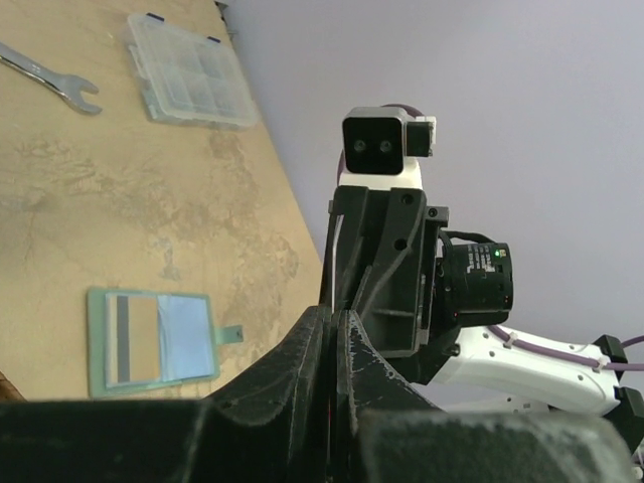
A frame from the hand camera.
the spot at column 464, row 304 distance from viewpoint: 0.335 m
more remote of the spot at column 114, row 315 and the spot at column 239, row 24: The spot at column 239, row 24
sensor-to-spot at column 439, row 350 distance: 0.379 m
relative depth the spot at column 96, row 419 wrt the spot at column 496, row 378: -0.375 m
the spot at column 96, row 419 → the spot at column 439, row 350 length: 0.376 m
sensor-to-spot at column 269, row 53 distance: 0.865 m
